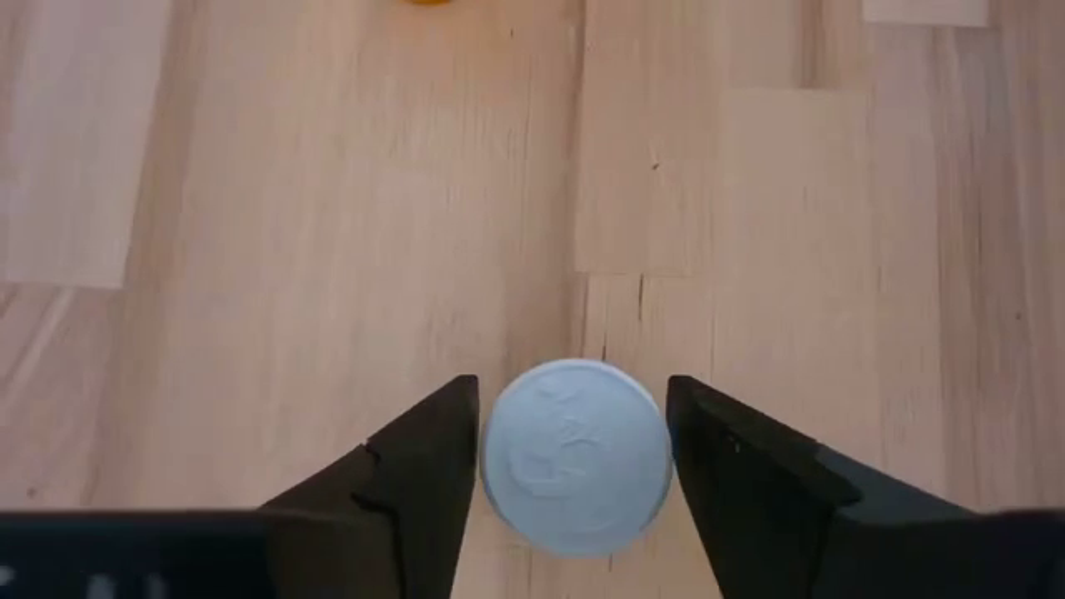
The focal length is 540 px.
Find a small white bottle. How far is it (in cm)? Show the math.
Location: (576, 456)
Opposite edges: (577, 360), (577, 556)
Size in the image = 556 - 360 = 196 px
Physical size: about 3.2 cm
Depth = focal length * physical size / size in the image = 540 * 3.2 / 196 = 8.8 cm
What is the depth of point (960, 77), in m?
0.176
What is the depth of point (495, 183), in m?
0.170
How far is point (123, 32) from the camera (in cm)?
17.9
